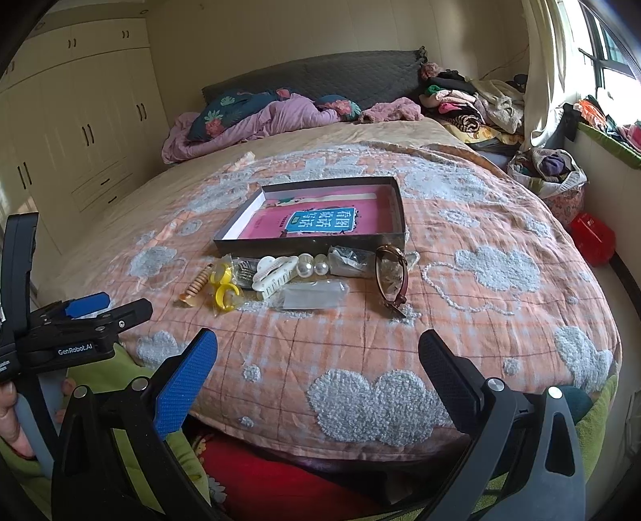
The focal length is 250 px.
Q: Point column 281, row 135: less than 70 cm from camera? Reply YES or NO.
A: NO
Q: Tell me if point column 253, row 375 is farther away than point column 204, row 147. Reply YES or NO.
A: NO
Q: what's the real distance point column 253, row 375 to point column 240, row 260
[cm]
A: 18.4
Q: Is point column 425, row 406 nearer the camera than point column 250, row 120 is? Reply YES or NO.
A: YES
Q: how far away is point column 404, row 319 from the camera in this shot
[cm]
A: 25.7
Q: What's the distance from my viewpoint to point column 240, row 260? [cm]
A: 37.1
